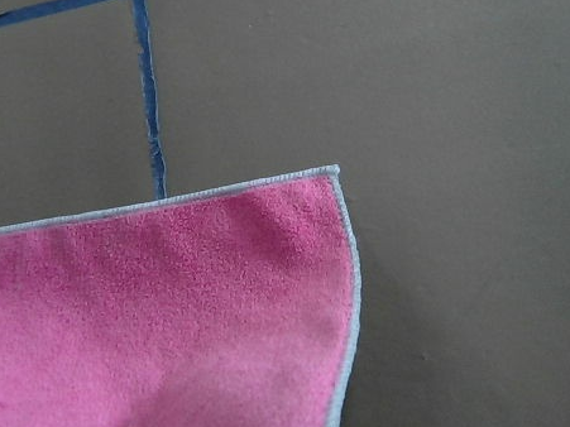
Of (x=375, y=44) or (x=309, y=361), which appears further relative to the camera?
(x=375, y=44)

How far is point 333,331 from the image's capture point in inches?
11.11

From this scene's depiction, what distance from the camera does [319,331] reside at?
11.10 inches

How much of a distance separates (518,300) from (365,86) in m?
0.146

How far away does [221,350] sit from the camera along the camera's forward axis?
28.9cm

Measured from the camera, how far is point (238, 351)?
0.932 ft

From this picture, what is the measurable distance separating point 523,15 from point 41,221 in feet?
1.014

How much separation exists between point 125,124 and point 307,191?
122 mm

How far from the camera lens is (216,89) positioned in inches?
14.03

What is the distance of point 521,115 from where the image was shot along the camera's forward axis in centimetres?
32.8

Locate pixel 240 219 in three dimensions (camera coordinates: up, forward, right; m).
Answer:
(-0.003, 0.327, -0.025)

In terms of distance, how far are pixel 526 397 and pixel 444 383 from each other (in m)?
0.041

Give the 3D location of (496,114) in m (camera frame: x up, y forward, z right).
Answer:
(0.056, 0.330, 0.119)

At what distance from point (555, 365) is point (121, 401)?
0.219 meters

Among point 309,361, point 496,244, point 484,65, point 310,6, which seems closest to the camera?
point 309,361

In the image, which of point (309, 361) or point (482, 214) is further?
point (482, 214)

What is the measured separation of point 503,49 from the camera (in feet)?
1.105

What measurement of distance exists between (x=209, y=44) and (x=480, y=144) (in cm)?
17.4

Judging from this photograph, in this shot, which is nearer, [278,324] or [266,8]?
[278,324]

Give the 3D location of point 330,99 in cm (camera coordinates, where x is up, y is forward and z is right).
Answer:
(6.7, 34.5, 2.7)

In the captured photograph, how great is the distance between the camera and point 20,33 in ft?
1.262

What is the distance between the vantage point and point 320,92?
34.7cm

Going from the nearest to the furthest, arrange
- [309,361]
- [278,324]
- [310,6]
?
[309,361]
[278,324]
[310,6]
